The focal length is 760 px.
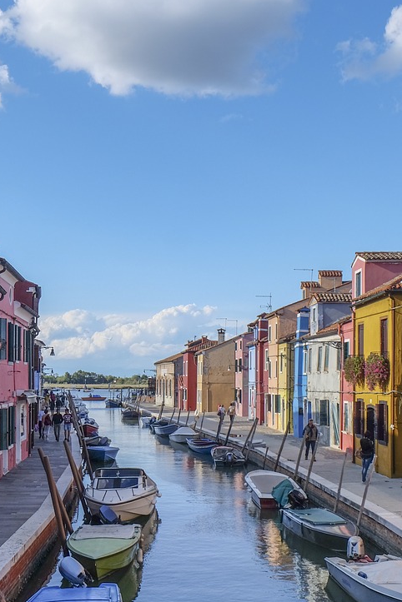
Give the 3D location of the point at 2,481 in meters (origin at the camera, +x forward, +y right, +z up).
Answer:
(25.33, -6.68, -6.11)

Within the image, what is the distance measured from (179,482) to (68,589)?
72.2 ft

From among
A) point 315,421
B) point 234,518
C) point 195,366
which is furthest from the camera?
point 195,366

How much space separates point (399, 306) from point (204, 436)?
1044 inches

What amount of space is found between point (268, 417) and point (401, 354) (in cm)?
3180

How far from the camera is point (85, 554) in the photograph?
1670cm

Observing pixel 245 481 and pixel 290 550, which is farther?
pixel 245 481

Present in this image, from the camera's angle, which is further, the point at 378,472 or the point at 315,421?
the point at 315,421

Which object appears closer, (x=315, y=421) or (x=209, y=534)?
(x=209, y=534)

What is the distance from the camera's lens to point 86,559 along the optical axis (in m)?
16.7

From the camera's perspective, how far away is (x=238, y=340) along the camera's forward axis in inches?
2746

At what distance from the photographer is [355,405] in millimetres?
31578

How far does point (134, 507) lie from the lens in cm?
2246

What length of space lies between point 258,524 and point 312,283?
93.9 ft

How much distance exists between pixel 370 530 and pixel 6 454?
46.7ft

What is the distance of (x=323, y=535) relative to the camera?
766 inches

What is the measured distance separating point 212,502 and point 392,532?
12.1m

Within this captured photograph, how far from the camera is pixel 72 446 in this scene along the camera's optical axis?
1675 inches

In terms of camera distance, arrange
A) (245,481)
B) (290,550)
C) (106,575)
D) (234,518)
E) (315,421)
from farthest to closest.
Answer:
1. (315,421)
2. (245,481)
3. (234,518)
4. (290,550)
5. (106,575)

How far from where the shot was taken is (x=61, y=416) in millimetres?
54829

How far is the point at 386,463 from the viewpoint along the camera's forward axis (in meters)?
27.2

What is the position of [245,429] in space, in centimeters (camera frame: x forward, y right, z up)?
(5504, 329, -948)

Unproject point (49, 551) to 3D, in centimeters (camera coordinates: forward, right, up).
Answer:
(1964, -401, -664)
